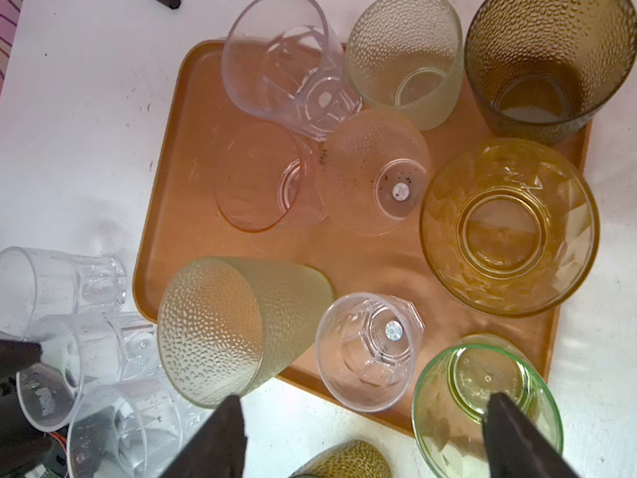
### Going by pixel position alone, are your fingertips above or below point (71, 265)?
Below.

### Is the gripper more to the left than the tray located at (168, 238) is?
No.

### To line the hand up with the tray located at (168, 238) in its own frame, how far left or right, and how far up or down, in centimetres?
19.0cm left and 11.9cm down.

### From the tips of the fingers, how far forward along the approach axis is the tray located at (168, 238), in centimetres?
26.9cm.

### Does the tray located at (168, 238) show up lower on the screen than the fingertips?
No.

